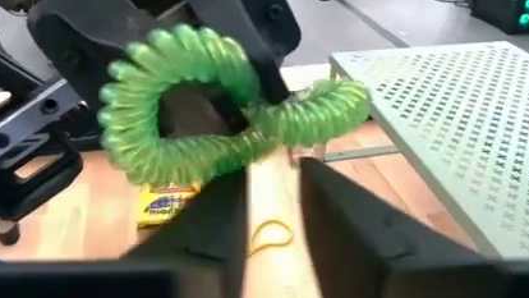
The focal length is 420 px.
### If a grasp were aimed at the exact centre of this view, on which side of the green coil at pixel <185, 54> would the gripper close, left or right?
right

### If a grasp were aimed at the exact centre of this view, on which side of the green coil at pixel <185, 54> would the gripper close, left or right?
right

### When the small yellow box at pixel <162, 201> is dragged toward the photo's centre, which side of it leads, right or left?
right

